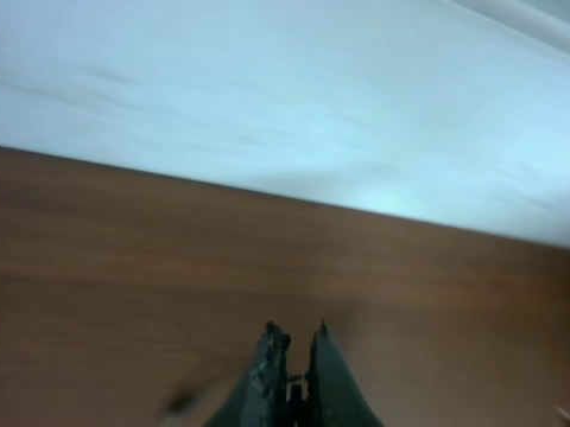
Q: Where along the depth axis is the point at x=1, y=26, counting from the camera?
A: around 33.3 centimeters
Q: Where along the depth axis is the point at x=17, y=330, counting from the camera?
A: around 41.6 centimeters
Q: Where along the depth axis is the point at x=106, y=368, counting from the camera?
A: around 42.9 centimeters
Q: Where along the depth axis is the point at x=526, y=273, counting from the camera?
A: around 72.2 centimeters
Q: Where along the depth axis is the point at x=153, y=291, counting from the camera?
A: around 47.8 centimeters
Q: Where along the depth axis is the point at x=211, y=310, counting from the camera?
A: around 49.3 centimeters
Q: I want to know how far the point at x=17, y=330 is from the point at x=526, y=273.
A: around 81.1 centimeters
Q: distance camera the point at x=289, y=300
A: around 53.3 centimeters
